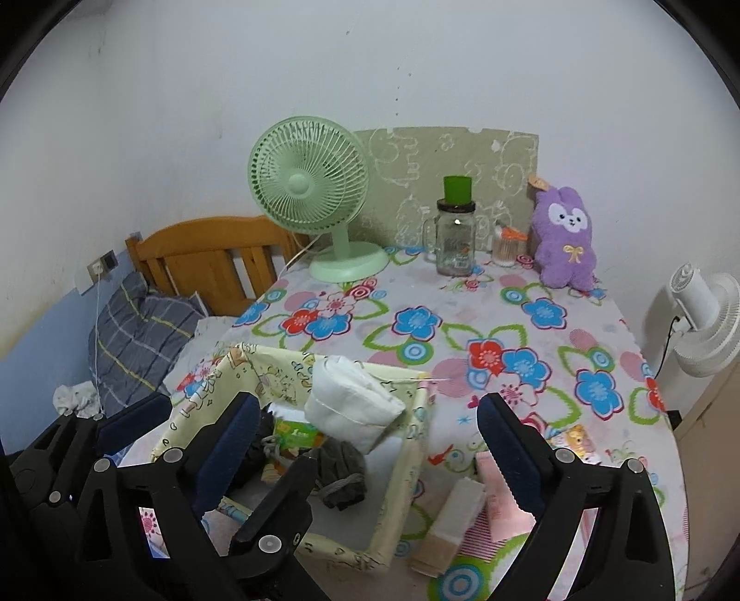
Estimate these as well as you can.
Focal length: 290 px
Q1. Is the surface at (158, 366) at a shallower depth than the surface at (510, 242)?
A1. no

Q2. Estimate depth: the surface at (255, 219). [centimetres]
A2. The distance between the camera and the surface at (255, 219) comes out to 70.1 cm.

Q3. Which of the surface at (404, 542) and the surface at (566, 153) is at the greater distance from the camera?
A3. Ranking the surface at (404, 542) and the surface at (566, 153) by depth, the farther comes out as the surface at (566, 153).

